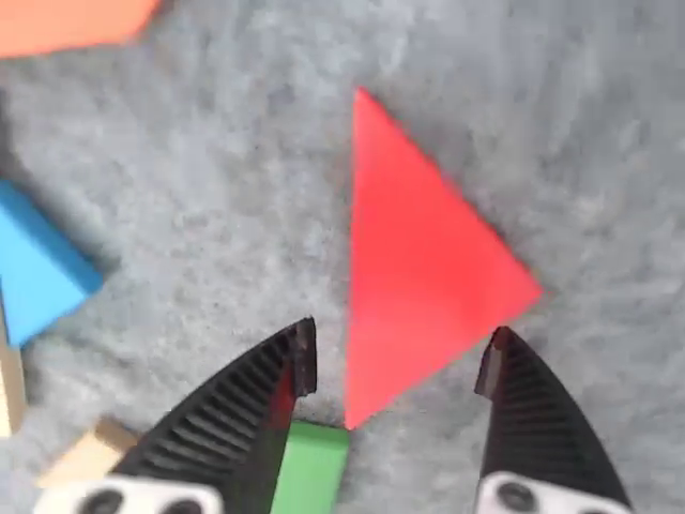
Q: For the surface at (85, 368) and the surface at (407, 135), which is farther from the camera?
[A] the surface at (85, 368)
[B] the surface at (407, 135)
A: A
Q: Of the two, the surface at (497, 419) and the surface at (47, 428), which one is farther back?
[A] the surface at (497, 419)
[B] the surface at (47, 428)
A: B
Q: Find the real distance, not the image one, between the surface at (645, 86) and the surface at (85, 368).
[A] 262 millimetres
[B] 161 millimetres
[C] 425 millimetres
A: B
Q: Is the surface at (638, 485) nearer the camera than the surface at (645, 86) is?
[A] Yes
[B] No
A: B
Q: Estimate how far the surface at (497, 419) lies from the surface at (407, 135) in the physical scene.
[A] 63 millimetres
[B] 14 millimetres
[C] 6 millimetres
[D] 29 millimetres
A: A
Q: Calculate the distance from the surface at (638, 485) to the surface at (47, 428).
[A] 187 millimetres
[B] 383 millimetres
A: A
Q: How far away from the viewer does the surface at (394, 386) sit?
[A] 283 millimetres
[B] 1185 millimetres
[C] 579 millimetres
[D] 139 millimetres
A: D
